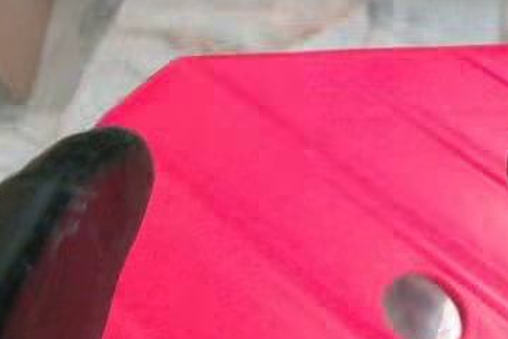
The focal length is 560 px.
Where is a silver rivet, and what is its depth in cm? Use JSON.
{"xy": [424, 311], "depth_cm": 21.3}
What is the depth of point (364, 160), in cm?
25.0
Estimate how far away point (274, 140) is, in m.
0.256
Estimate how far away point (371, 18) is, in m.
0.915
